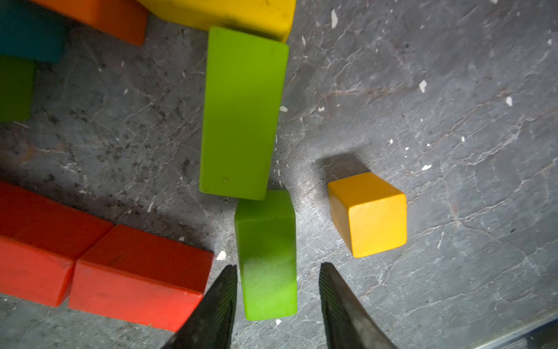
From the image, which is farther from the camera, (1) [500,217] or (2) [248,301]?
(1) [500,217]

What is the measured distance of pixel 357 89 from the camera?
0.11 metres

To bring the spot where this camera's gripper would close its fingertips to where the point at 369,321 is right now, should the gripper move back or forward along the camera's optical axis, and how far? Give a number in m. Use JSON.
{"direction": "back", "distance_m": 0.039}

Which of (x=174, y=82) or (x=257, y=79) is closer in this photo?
(x=257, y=79)

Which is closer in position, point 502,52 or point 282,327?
point 502,52

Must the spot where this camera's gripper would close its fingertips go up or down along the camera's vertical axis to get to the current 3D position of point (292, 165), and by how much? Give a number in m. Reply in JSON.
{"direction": "up", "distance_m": 0.052}

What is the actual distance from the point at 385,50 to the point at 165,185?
13.9 centimetres

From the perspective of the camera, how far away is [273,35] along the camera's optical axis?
0.07 metres

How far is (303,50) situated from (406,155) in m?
0.09

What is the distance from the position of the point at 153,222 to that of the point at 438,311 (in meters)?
0.23

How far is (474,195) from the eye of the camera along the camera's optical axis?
13.6cm

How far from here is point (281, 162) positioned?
0.12 meters

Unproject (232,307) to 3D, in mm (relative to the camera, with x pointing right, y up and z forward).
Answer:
(-20, -58, 87)

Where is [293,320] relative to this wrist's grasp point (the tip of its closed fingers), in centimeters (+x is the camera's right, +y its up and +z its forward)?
(1.1, -6.0, 5.7)

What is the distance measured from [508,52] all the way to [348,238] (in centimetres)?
13.4

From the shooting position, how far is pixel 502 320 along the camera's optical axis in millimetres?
179

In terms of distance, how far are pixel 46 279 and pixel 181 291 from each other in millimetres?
58

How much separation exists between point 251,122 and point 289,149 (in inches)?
1.57

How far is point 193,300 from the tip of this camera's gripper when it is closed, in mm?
46

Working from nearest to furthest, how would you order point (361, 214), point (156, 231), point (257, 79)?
point (257, 79) → point (361, 214) → point (156, 231)

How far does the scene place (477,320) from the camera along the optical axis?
17.6cm

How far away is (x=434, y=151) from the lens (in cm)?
12.3

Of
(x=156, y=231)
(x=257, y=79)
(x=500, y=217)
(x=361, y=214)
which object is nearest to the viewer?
(x=257, y=79)

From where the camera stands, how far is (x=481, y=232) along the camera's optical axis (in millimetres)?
147

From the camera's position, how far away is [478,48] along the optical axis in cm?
10.8

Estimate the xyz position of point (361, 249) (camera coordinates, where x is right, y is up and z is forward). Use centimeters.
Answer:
(4.2, -3.8, 10.0)

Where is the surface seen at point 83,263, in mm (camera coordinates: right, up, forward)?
(-89, -41, 89)
